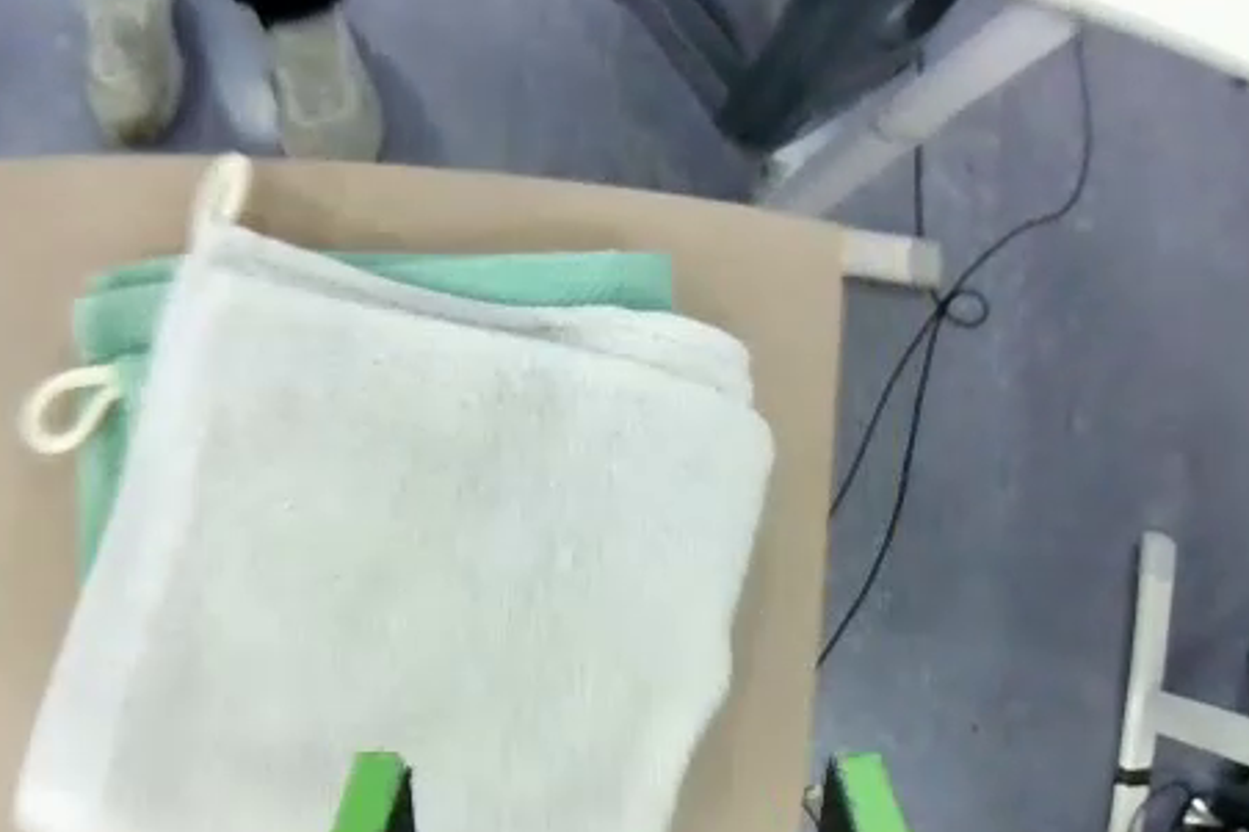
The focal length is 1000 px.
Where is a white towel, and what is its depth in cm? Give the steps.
Location: (437, 532)
Opposite edges: (100, 548), (729, 674)
Apparent span = √((729 − 100)² + (674 − 548)²) = 641 px
True span ≈ 16.3 cm
Depth = focal length × true span / apparent span = 1000 × 16.3 / 641 = 25.4 cm
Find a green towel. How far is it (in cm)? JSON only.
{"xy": [120, 310], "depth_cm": 27.0}
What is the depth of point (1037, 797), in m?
1.32
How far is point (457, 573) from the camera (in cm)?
24.2
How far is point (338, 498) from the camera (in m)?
0.24
